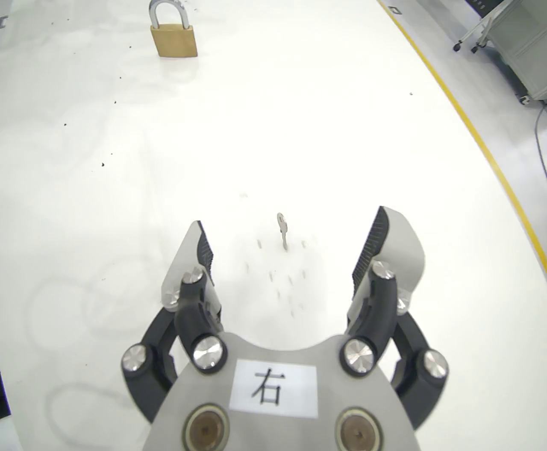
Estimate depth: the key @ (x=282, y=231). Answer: 19.2 centimeters
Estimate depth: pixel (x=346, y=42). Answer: 29.8 centimeters
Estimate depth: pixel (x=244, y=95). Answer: 23.8 centimeters
